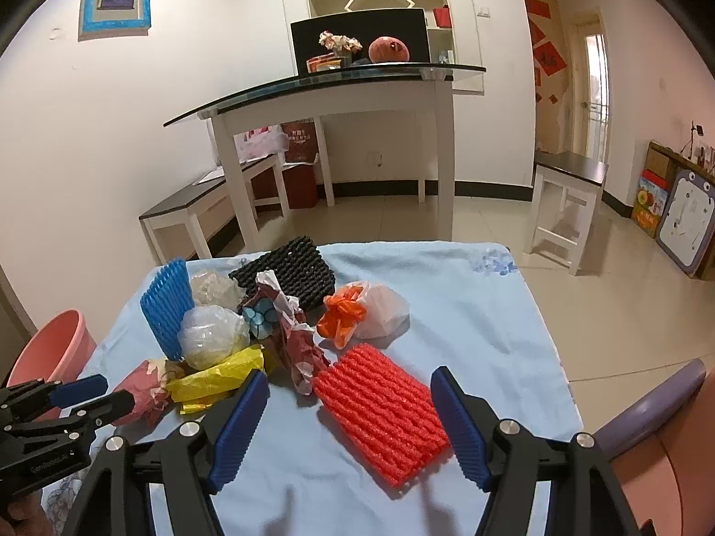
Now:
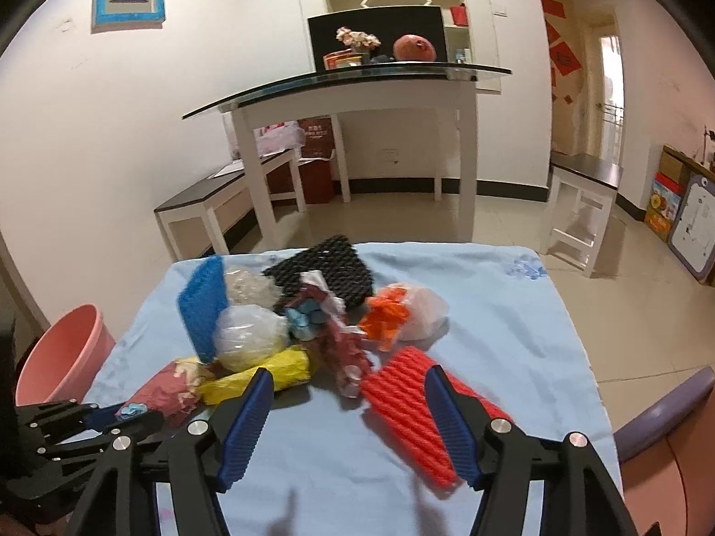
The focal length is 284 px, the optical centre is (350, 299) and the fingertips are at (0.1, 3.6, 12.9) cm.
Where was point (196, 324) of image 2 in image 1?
[159, 324]
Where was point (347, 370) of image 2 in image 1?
[299, 367]
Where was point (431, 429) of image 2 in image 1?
[378, 426]
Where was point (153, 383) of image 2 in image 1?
[128, 381]
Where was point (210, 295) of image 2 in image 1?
[173, 296]
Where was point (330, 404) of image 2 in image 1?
[287, 401]
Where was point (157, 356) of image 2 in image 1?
[133, 358]
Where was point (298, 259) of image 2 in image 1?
[263, 261]
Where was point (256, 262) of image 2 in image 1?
[227, 266]
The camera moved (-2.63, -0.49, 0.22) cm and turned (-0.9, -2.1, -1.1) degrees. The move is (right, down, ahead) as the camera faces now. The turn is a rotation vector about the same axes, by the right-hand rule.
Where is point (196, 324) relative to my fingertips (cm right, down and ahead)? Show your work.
In image 1: (159, 324)
Lens distortion: too large to triangulate
Estimated depth ≈ 18.1 cm
Right of the camera ≈ -11.1 cm
Down from the camera ≈ 1.8 cm
From the fingertips = (right, down, depth) - fingertips = (-11.1, 1.8, 18.1) - (0.1, 3.6, 12.9) = (-11.2, -1.8, 5.2) cm
Between the fingers? no
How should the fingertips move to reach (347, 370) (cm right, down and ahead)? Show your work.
In image 1: (299, 367)
Lens distortion: small
With the camera's turn undone = (299, 367) rotated by (0.9, 2.1, 1.1) degrees = (309, 361)
Parallax in x = 309 - 347 = -38 px
Pixels from centre = 309 - 350 = -41 px
Depth = (focal length × move right - pixels from centre × move ahead) / parallax = (284 × (-2.63) - (-41) × 0.22) / (-38) = (-746.92 - (-9.02)) / (-38) = -737.9 / (-38) = 19.4 cm
Right of the camera = (x - centre x) × depth / focal length = (347 - 350) × 19.4 / 284 = -0.2 cm
Down from the camera = (y - centre y) × depth / focal length = (370 - 299) × 19.4 / 284 = 4.8 cm
From the fingertips = (right, down, depth) - fingertips = (-0.2, 4.8, 19.4) - (0.1, 3.6, 12.9) = (-0.3, 1.2, 6.5) cm
Between the fingers? no
